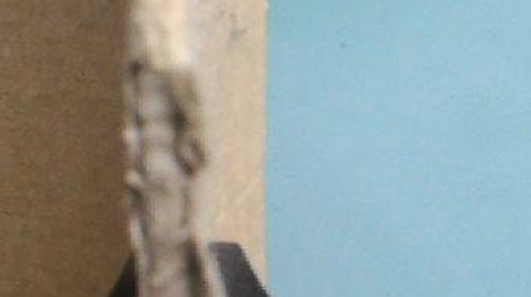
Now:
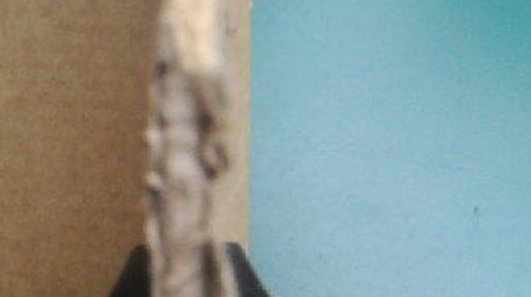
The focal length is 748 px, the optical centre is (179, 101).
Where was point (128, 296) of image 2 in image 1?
on the gripper
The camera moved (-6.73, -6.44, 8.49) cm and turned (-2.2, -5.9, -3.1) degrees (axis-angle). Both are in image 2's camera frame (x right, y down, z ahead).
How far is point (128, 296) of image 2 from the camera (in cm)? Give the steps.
Match in image 1: it moves with the camera, so can't triangulate
Depth ≈ 9.9 cm
